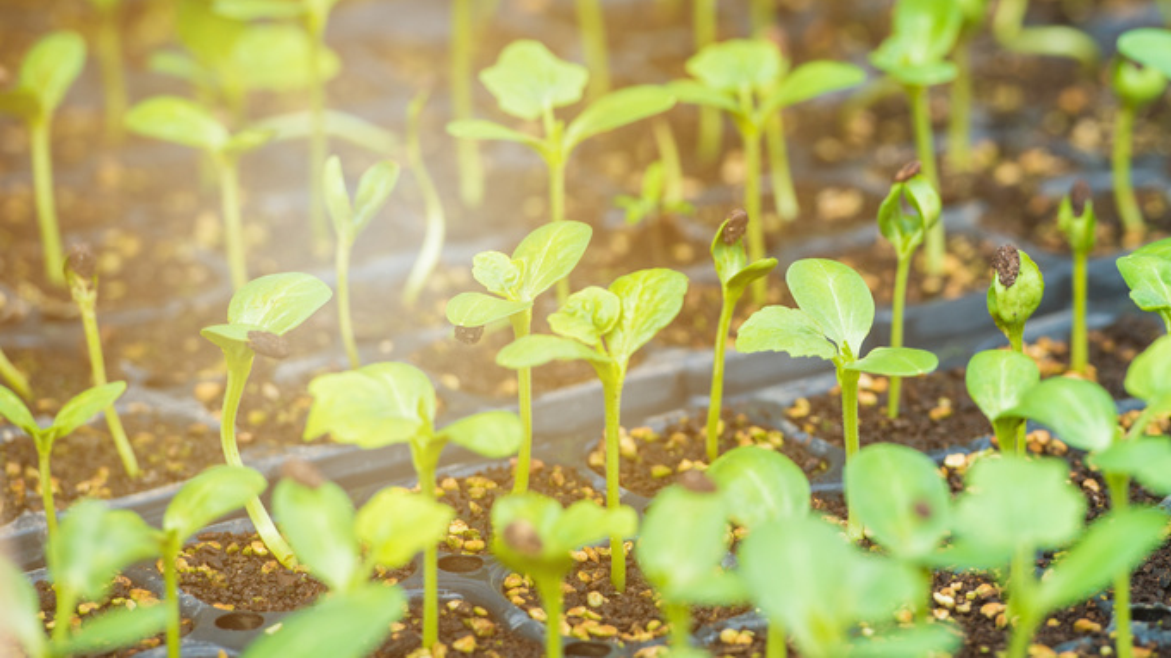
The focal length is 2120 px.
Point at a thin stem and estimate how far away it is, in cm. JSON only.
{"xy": [45, 200], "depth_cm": 72.8}
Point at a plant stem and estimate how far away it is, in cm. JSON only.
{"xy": [235, 459], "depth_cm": 56.7}
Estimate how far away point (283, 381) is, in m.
0.69
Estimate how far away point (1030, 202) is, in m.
0.83
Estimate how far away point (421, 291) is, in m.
0.76
